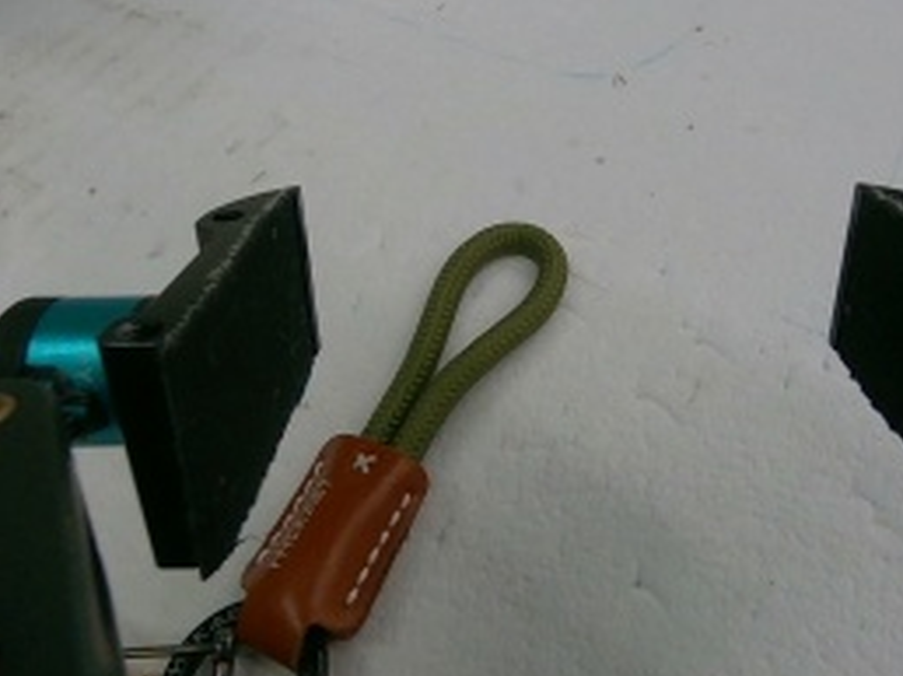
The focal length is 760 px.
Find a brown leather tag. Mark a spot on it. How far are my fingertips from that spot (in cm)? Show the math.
Where the fingertips would meet: pixel (573, 320), depth ≈ 11.2 cm
Brown leather tag: pixel (320, 565), depth ≈ 12.7 cm
Forward = object depth − fingertip depth = 12.7 − 11.2 = 1.5 cm
Right of the fingertips ≈ -4.1 cm
Down from the fingertips ≈ 4.2 cm
Distance = √(forward² + right² + down²) = √(1.5² + (-4.1)² + 4.2²) = 6.1 cm
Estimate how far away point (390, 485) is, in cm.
13.6
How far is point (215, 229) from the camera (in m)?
0.097
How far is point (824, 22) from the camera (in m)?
0.236
